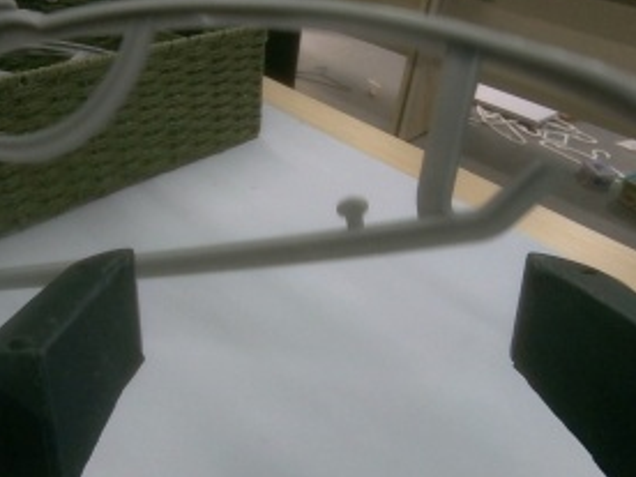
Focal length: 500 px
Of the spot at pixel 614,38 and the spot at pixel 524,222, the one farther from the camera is the spot at pixel 614,38.
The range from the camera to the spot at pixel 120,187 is 43 centimeters.
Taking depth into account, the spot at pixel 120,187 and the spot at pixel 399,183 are 26 centimeters apart.
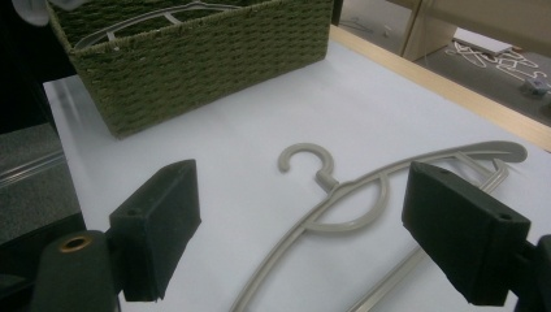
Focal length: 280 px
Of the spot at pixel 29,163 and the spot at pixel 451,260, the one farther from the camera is the spot at pixel 29,163.
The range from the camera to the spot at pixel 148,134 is 37 centimeters.
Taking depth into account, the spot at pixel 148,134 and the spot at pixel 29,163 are 117 centimeters apart.
